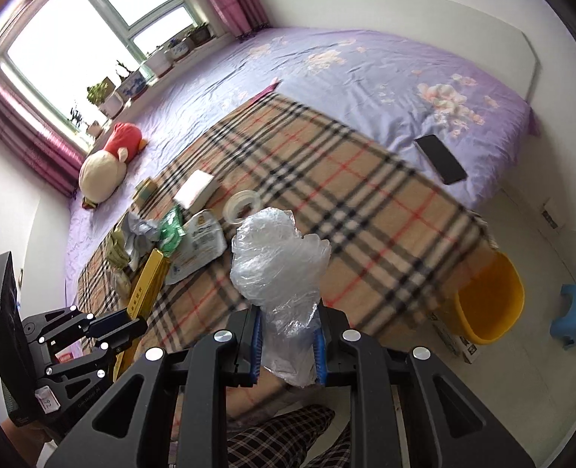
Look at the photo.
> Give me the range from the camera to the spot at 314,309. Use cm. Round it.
Approximately 9 cm
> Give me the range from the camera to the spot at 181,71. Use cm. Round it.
Approximately 130 cm
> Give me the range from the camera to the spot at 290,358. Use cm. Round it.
Approximately 10 cm
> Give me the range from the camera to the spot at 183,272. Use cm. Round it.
Approximately 23 cm
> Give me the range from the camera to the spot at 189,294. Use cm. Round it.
Approximately 22 cm
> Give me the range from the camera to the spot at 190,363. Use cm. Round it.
Approximately 6 cm
